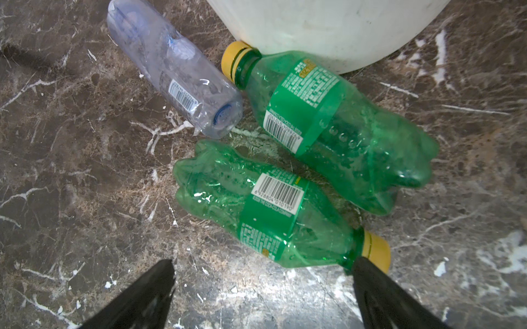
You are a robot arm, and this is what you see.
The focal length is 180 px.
### In this image, how far are the gripper's fingertips from the yellow cap near (238, 48)?
(1) 6 in (2) 3 in
1

### How far would the fingers have to move in a straight line to touch the green bottle near (370, 151)?
(1) 3 in (2) 2 in
1

